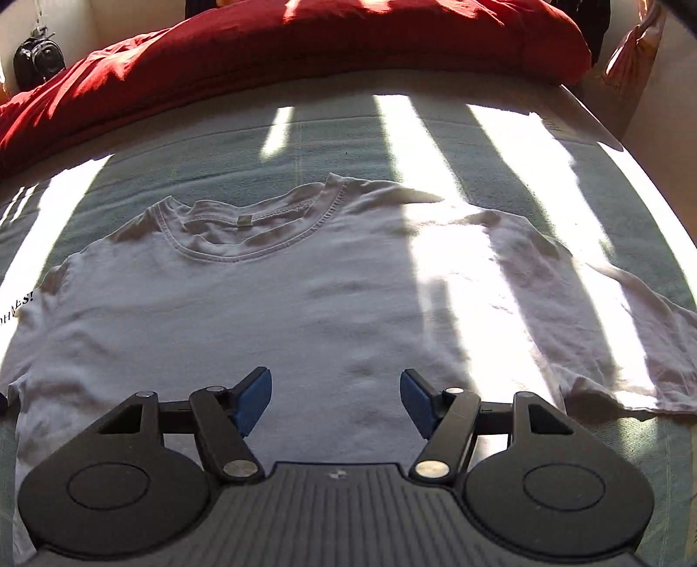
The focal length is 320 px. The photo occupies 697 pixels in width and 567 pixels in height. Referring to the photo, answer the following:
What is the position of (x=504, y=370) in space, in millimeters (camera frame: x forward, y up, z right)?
(192, -47, 111)

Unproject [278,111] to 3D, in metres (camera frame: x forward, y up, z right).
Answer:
(0.402, 0.269, -0.084)

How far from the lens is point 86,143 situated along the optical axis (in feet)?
1.517

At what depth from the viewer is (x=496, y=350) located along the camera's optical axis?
0.201m

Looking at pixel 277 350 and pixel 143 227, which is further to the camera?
pixel 143 227

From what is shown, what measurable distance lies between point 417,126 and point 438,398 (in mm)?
366

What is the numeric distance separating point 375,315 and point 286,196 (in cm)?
14.4

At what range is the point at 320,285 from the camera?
238 mm

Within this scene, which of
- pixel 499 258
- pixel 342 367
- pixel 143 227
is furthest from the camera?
pixel 143 227

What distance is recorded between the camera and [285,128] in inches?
14.58

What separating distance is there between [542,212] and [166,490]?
0.361 m

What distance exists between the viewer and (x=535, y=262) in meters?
0.240

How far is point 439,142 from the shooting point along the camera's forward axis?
13.32 inches

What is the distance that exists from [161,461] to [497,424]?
0.091 metres

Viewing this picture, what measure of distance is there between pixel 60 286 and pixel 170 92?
416mm

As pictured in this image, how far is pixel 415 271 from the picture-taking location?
0.239 meters

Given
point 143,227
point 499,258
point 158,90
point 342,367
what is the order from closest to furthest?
point 342,367 → point 499,258 → point 143,227 → point 158,90

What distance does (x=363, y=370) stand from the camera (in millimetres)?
202

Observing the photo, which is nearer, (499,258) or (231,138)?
(499,258)

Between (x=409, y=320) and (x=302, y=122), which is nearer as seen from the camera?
(x=409, y=320)

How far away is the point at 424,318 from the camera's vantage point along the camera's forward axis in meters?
0.217

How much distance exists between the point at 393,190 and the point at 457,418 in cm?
24.0

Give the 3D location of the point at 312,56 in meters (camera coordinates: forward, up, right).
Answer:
(0.449, 0.425, -0.043)
